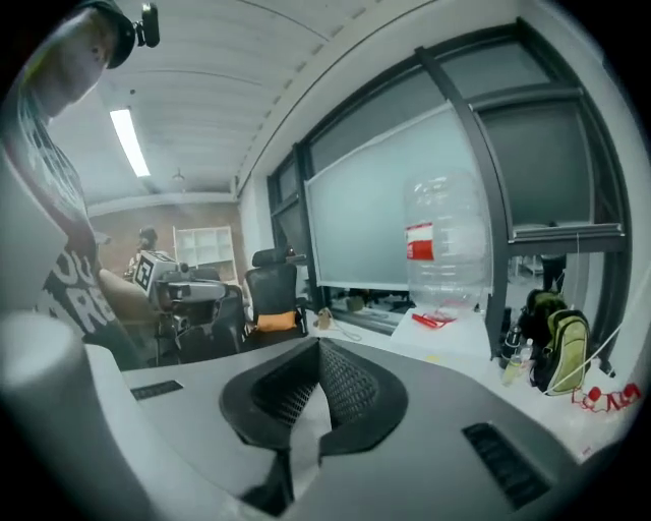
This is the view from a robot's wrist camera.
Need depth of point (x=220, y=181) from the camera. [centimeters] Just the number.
245.2
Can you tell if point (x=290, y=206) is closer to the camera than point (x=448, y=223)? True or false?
false
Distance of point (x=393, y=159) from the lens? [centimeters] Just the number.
97.8
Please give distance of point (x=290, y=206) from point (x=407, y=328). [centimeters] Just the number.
198.1
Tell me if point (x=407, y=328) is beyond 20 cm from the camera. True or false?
true
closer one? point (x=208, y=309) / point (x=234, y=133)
point (x=208, y=309)
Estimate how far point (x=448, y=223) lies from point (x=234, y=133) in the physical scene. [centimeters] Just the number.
247.9
